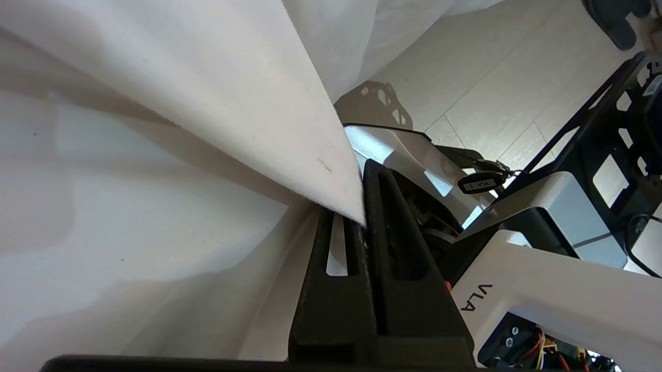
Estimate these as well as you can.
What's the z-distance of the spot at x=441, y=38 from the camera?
92.1 centimeters
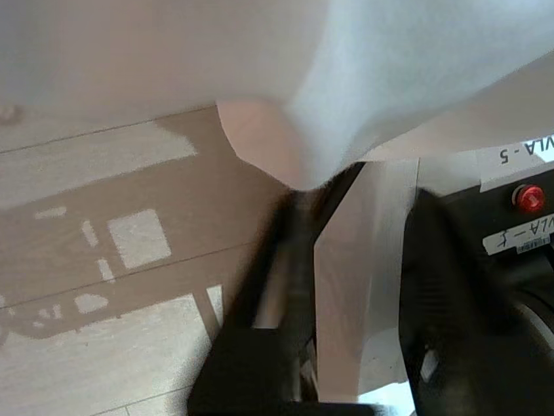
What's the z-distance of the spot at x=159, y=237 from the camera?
63.9 centimeters
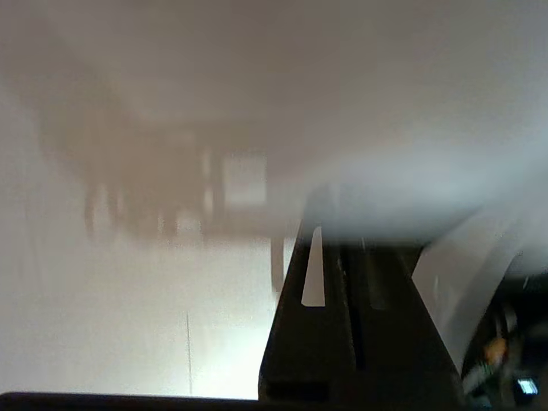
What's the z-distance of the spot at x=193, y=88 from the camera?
56.6 centimeters
